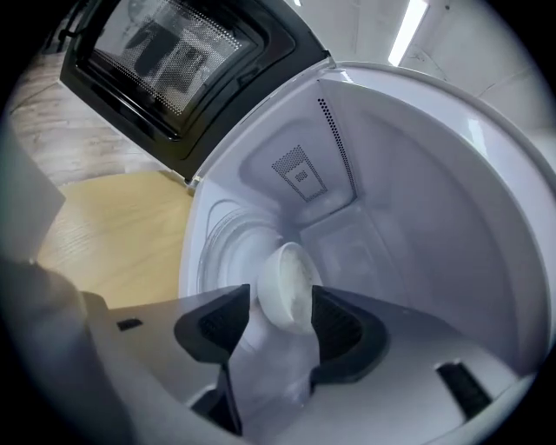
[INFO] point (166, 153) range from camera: 0.131 meters
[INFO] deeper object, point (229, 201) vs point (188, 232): point (229, 201)
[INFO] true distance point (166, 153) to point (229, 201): 0.113 meters
